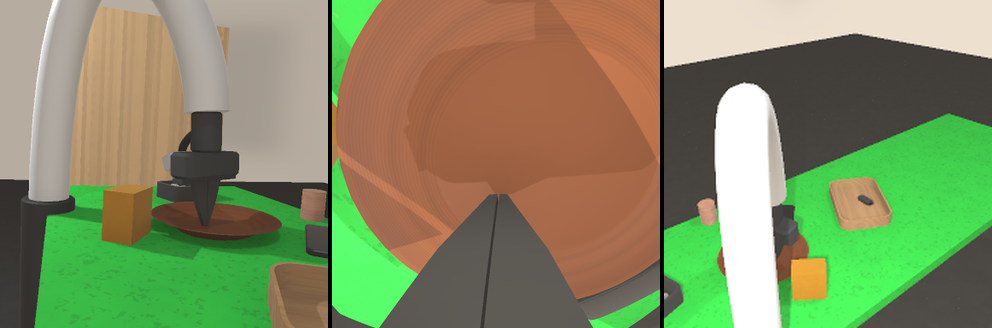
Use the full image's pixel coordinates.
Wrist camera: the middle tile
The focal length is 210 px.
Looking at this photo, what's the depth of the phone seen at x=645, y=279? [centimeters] 13.8 centimeters
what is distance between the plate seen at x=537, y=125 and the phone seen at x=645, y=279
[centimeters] 17.6 centimeters
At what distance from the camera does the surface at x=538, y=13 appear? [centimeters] 6.1 centimeters
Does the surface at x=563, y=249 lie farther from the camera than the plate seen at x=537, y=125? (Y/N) Y
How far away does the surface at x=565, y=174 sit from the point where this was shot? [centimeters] 9.6 centimeters
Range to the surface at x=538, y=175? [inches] 3.8 inches
